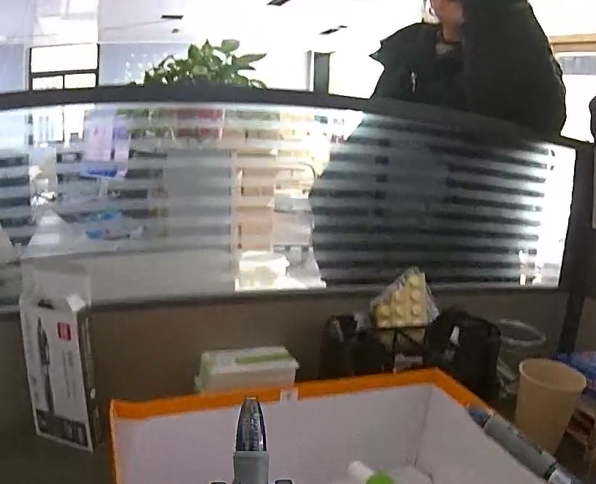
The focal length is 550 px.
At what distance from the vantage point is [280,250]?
0.59 metres

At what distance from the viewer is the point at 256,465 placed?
0.12 m

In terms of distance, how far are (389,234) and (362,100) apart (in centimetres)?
15.8

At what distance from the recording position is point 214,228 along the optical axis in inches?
22.12

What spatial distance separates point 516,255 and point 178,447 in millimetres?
519

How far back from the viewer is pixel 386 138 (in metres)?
0.60

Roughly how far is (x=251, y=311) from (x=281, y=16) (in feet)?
16.73

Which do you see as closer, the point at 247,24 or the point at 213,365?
the point at 213,365

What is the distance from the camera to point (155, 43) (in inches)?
186.76

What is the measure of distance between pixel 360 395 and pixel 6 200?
1.253 ft

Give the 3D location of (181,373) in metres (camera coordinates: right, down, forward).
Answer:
(-0.125, 0.139, 0.563)

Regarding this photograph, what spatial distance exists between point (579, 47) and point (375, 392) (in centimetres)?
484.8

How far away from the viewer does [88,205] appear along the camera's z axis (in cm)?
51.1

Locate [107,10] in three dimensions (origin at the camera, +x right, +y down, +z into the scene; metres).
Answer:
(-1.649, -2.196, 4.488)

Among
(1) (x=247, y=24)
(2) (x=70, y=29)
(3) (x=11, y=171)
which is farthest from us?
(1) (x=247, y=24)

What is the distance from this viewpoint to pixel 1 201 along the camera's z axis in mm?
479

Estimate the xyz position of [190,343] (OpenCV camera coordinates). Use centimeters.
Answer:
(-11.4, 10.6, 56.1)

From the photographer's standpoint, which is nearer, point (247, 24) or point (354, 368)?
point (354, 368)

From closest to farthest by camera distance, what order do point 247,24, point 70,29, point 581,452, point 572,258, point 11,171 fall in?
point 11,171 → point 581,452 → point 572,258 → point 70,29 → point 247,24

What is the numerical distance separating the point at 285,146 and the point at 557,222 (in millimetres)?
413

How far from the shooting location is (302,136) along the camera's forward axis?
1.879 feet

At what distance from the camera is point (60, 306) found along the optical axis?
454 millimetres
